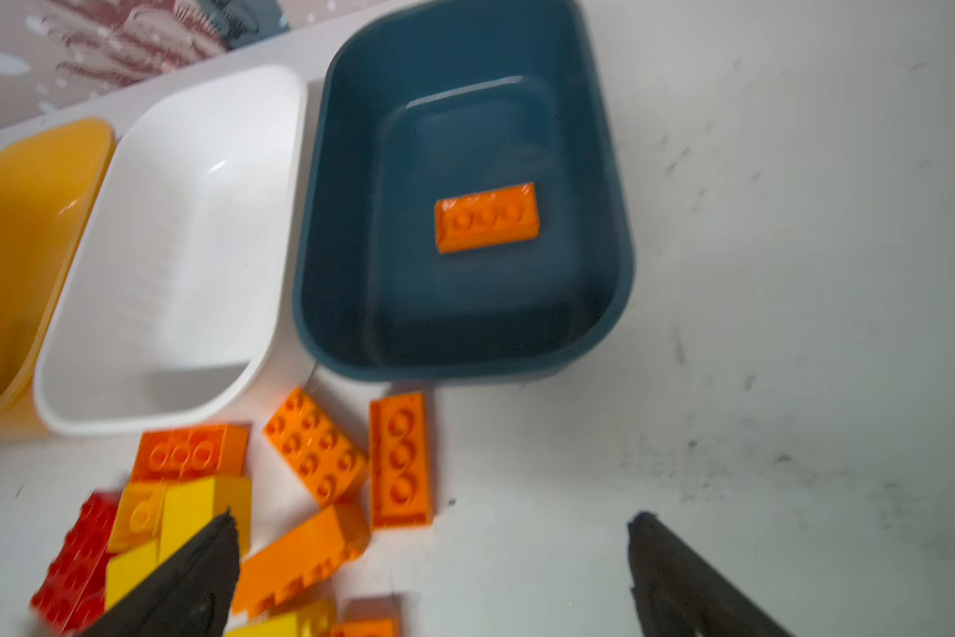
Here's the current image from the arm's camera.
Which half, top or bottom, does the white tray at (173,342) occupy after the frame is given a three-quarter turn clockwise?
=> bottom
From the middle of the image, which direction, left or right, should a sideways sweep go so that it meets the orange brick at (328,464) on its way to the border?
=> left
